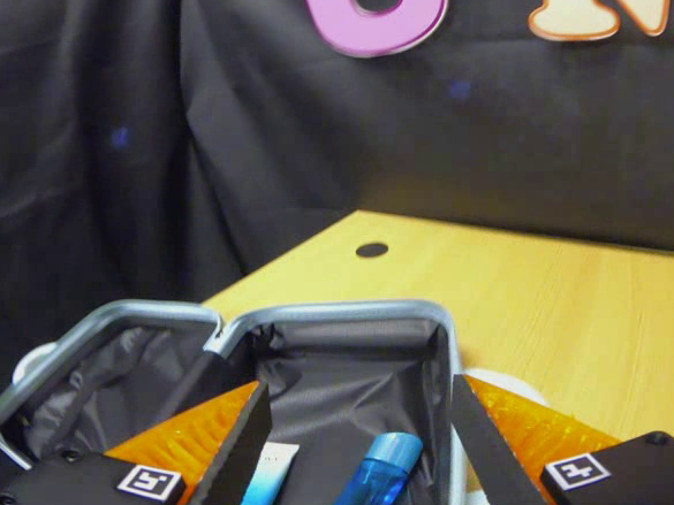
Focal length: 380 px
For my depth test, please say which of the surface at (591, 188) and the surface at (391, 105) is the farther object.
the surface at (391, 105)

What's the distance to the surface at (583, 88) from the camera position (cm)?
34.4 centimeters

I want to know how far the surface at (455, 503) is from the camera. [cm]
16.9 centimeters

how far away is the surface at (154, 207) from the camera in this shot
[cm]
78.5 centimeters

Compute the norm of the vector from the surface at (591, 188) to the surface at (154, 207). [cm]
86.3 centimeters

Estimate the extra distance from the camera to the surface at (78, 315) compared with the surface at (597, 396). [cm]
44.4 centimeters

